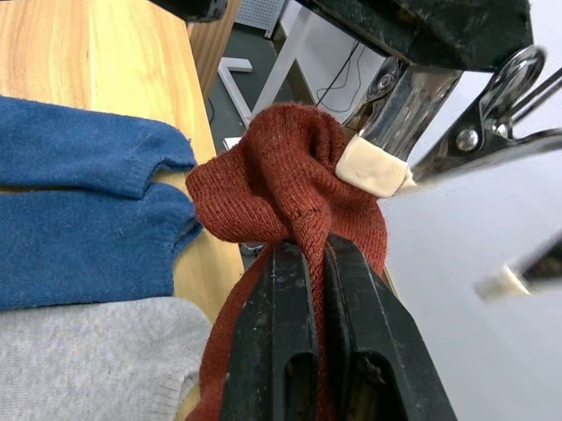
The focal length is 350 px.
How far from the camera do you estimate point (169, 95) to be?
0.335m

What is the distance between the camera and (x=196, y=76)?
370 millimetres

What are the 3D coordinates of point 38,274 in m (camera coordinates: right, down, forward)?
(-0.140, 0.037, 0.199)

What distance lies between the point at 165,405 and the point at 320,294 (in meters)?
0.174

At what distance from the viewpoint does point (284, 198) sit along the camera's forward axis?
9.5 cm

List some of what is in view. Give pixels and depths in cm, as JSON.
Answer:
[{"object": "bunched rust red sock", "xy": [281, 179], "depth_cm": 9.7}, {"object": "pale-tipped metal clip", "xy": [387, 130], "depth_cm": 10.0}]

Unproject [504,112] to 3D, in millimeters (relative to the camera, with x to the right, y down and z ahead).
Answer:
(61, -27, 94)

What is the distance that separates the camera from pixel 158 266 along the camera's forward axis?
0.241 m

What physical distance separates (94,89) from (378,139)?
28.7cm

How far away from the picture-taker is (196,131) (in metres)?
0.326

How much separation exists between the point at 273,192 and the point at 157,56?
0.329 m

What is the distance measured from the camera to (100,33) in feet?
1.113

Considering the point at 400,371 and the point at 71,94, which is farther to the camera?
the point at 71,94

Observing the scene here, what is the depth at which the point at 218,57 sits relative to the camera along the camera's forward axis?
1.446 ft

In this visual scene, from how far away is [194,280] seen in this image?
0.254m

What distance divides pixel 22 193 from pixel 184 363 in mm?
153

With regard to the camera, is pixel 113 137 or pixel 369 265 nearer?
pixel 369 265

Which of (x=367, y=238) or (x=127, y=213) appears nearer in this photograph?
(x=367, y=238)
